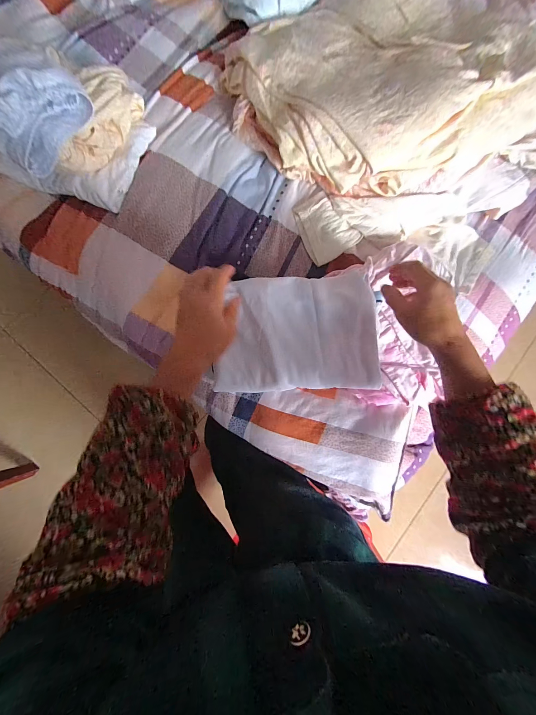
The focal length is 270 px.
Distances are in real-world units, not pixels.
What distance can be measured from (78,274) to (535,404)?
1.671m

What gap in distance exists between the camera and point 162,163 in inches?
19.88

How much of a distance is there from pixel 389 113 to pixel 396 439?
0.505m

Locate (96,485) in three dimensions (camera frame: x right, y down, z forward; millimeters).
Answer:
(-146, 108, 229)

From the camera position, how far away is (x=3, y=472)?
2.532ft

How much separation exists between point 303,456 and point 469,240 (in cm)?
52.6

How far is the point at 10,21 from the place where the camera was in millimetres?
574

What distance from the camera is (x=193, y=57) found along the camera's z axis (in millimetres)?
555

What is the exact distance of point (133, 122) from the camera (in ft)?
1.624

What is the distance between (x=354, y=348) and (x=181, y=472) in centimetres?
29.7

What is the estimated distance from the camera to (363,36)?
1.586ft

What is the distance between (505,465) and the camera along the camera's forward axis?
0.882ft

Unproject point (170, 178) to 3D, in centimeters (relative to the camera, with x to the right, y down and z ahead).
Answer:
(-18.1, -33.4, 50.2)

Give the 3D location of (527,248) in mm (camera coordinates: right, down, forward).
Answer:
(534, -224, 555)

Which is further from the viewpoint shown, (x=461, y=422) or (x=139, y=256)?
(x=139, y=256)

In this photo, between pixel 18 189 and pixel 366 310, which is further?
pixel 18 189

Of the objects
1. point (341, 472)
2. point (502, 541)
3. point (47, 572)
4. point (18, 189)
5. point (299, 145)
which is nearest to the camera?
point (47, 572)

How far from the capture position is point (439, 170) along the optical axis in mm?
467

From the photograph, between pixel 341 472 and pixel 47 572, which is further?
pixel 341 472

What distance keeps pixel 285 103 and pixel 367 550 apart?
74.1 cm

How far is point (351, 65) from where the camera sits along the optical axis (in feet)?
1.503

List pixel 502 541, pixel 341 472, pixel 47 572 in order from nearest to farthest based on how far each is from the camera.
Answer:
pixel 47 572, pixel 502 541, pixel 341 472

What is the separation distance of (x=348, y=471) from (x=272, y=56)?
706 millimetres
